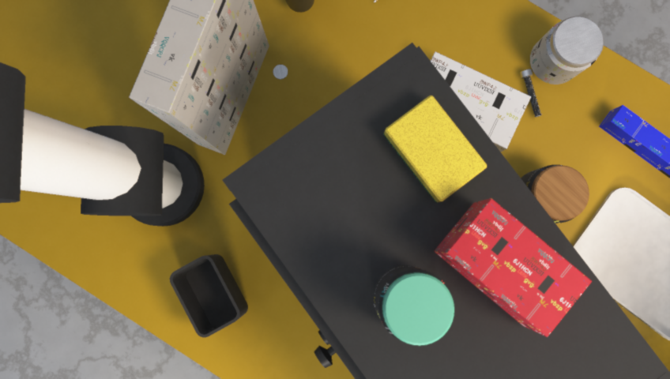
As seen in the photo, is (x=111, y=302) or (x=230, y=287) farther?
(x=111, y=302)

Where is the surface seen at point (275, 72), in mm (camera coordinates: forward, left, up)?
(960, 100, 196)

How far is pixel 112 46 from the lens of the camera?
0.966 meters

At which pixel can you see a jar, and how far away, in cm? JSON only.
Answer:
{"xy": [413, 305], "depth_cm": 50.9}

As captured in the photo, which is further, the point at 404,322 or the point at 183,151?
the point at 183,151

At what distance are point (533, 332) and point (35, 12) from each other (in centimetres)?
92.2

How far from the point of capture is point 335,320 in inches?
24.23

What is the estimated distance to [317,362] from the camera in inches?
36.24

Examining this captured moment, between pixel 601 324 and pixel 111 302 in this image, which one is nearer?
pixel 601 324

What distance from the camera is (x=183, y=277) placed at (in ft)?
3.000

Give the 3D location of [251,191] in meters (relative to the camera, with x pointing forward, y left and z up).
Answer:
(0.628, 0.091, -0.002)

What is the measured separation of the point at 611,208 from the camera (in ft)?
3.075

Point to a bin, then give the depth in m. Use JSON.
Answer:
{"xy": [208, 294], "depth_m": 0.927}

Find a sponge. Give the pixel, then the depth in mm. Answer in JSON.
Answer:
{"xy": [434, 149], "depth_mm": 603}

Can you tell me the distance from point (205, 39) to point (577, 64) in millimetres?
548

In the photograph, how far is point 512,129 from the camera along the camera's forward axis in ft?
2.911

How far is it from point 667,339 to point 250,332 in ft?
2.185

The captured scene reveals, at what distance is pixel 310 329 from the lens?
925mm

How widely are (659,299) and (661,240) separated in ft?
0.312

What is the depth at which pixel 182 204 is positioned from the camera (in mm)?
908
